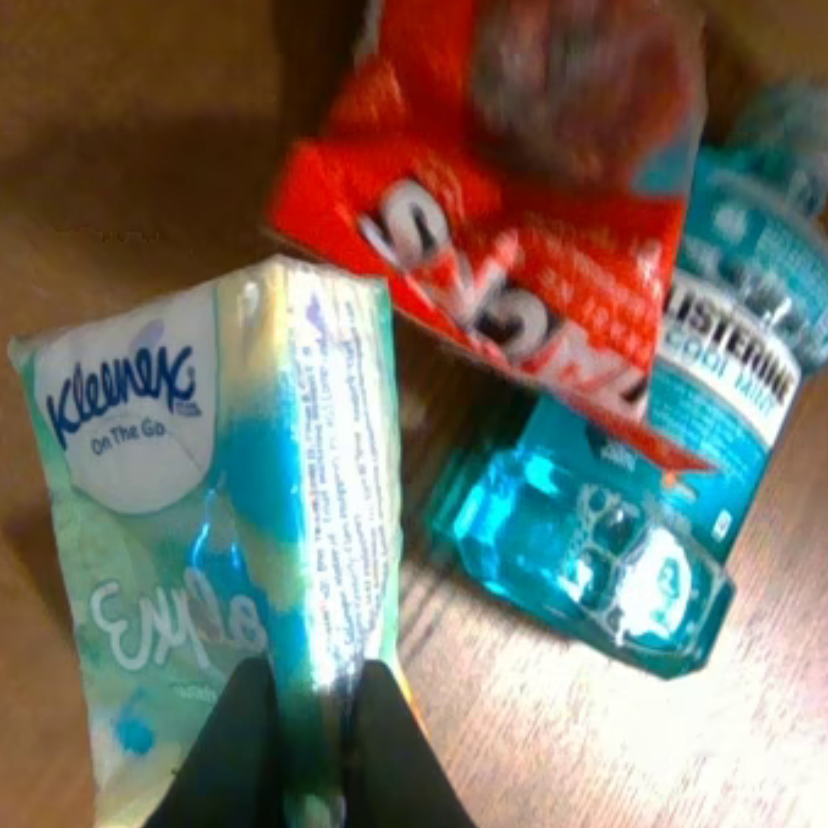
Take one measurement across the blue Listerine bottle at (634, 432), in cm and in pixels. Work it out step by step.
True size ≈ 17.0 cm
Opposite edges: (554, 626), (778, 87)
Size in pixels = √((778 - 554)² + (626 - 87)²) = 584 px
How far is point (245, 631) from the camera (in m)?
0.092
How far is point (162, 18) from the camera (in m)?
0.199
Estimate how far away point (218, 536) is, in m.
0.091
